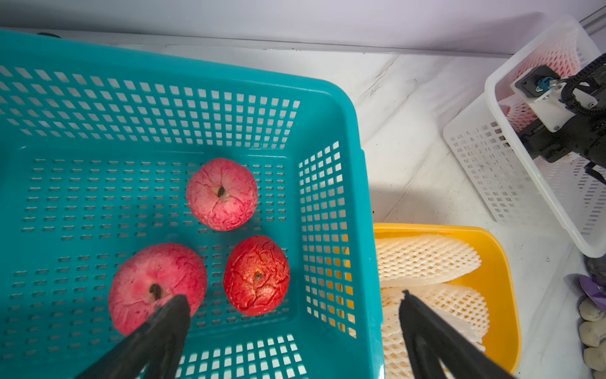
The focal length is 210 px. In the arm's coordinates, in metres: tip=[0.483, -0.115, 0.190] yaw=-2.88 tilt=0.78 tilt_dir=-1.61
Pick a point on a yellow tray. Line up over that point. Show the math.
Yellow tray: at (491, 280)
Going straight down, the gripper lands at: (265, 278)
Offset right in the image ≈ 0.310 m
Offset up in the image ≈ -0.016 m
Image right, in the arm's axes = (cos(yaw), sin(yaw)) = (cos(-2.88), sin(-2.88)) = (-0.966, -0.259)
Image up, in the arm's axes = (-sin(yaw), cos(yaw)) = (0.259, -0.966)
Move = offset right × image right + offset up × image up = 0.310 × (-0.966, -0.259) + (-0.016) × (0.259, -0.966) = (-0.304, -0.065) m
Target = tip + move = (0.483, -0.115) + (-0.304, -0.065) = (0.179, -0.180) m
Length of the move = √((-0.304)² + (-0.065)²) = 0.311 m
Already lined up (within 0.02 m)? 0.311 ≥ 0.02, so no
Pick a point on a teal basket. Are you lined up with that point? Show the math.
Teal basket: at (116, 120)
Going straight down, the gripper lands at: (265, 278)
Offset right in the image ≈ -0.142 m
Offset up in the image ≈ 0.133 m
Image right, in the arm's axes = (cos(yaw), sin(yaw)) = (cos(-2.88), sin(-2.88)) = (-0.966, -0.259)
Image up, in the arm's axes = (-sin(yaw), cos(yaw)) = (0.259, -0.966)
Move = offset right × image right + offset up × image up = -0.142 × (-0.966, -0.259) + 0.133 × (0.259, -0.966) = (0.172, -0.092) m
Target = tip + move = (0.483, -0.115) + (0.172, -0.092) = (0.655, -0.207) m
Length of the move = √(0.172² + (-0.092)²) = 0.195 m
Lined up (within 0.02 m)? 0.195 ≥ 0.02, so no
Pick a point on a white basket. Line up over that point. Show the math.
White basket: at (527, 188)
Going straight down, the gripper lands at: (265, 278)
Offset right in the image ≈ 0.341 m
Offset up in the image ≈ 0.096 m
Image right, in the arm's axes = (cos(yaw), sin(yaw)) = (cos(-2.88), sin(-2.88)) = (-0.966, -0.259)
Image up, in the arm's axes = (-sin(yaw), cos(yaw)) = (0.259, -0.966)
Move = offset right × image right + offset up × image up = 0.341 × (-0.966, -0.259) + 0.096 × (0.259, -0.966) = (-0.305, -0.181) m
Target = tip + move = (0.483, -0.115) + (-0.305, -0.181) = (0.178, -0.296) m
Length of the move = √((-0.305)² + (-0.181)²) = 0.355 m
Already lined up (within 0.02 m)? 0.355 ≥ 0.02, so no
